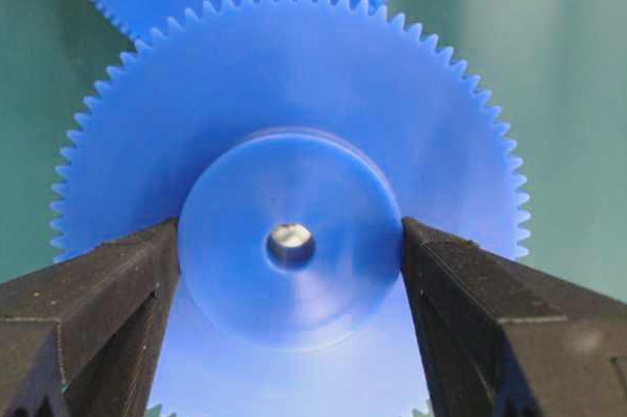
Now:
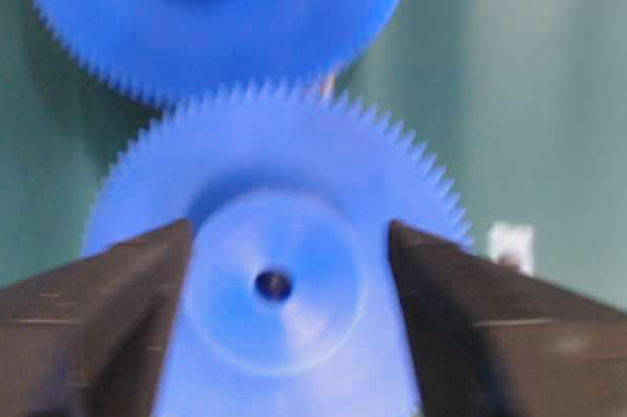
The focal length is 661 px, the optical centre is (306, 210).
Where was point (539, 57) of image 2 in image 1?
[520, 43]
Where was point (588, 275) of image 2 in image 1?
[563, 239]
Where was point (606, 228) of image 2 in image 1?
[580, 197]
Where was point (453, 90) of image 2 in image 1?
hidden
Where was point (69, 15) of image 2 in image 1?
out of view
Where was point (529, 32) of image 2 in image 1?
[511, 21]
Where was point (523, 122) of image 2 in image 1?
[506, 101]
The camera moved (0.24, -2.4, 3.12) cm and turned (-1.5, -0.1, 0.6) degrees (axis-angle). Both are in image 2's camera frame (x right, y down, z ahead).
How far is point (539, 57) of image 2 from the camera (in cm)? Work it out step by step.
In image 1: (520, 43)
Lens distortion: small
Without the rotation = (520, 43) rotated by (1.5, 0.1, -0.6) degrees = (521, 22)
Shift in y = 22 - 57 = -35 px
Pixels from centre = 22 - 210 = -188 px
Depth = (focal length * move down - pixels from centre * move ahead) / shift = (661 * (-2.4) - (-188) * 3.12) / (-35) = (-1586.4 - (-586.56)) / (-35) = -999.84 / (-35) = 28.6 cm
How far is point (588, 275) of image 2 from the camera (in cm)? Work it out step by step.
In image 1: (563, 239)
Lens distortion: small
Without the rotation = (563, 239) rotated by (1.5, 0.1, -0.6) degrees = (564, 219)
Shift in y = 219 - 275 = -56 px
Pixels from centre = 219 - 210 = 9 px
Depth = (focal length * move down - pixels from centre * move ahead) / shift = (661 * (-2.4) - 9 * 3.12) / (-56) = (-1586.4 - 28.08) / (-56) = -1614.48 / (-56) = 28.8 cm
